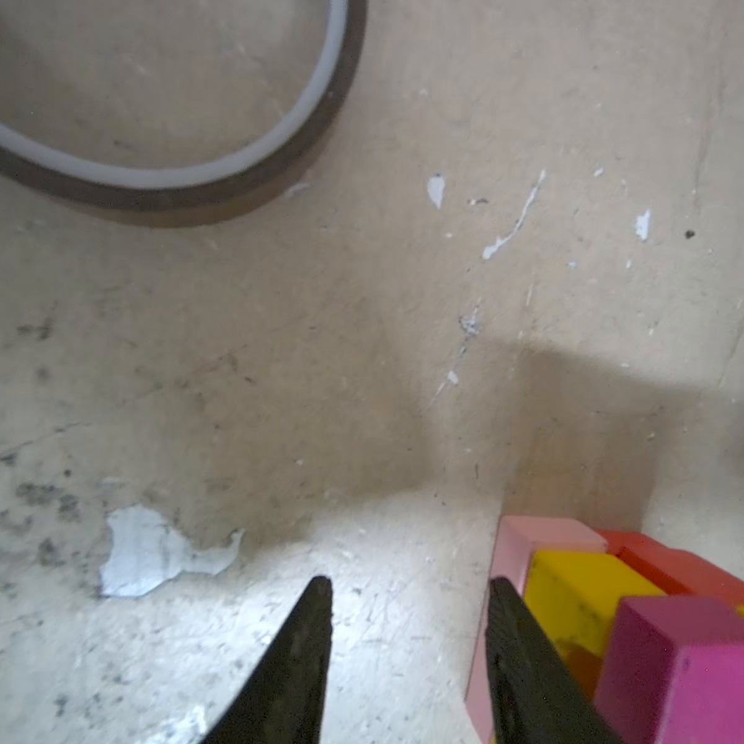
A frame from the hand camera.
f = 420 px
Image up/down needed from the gripper axis for the dark tape roll ... Up
the dark tape roll lateral side relative to the gripper ... Left
gap fingertips the magenta block near x=690, y=657 ... 0.05 meters
the dark tape roll approach depth from the gripper tips ... 0.03 meters
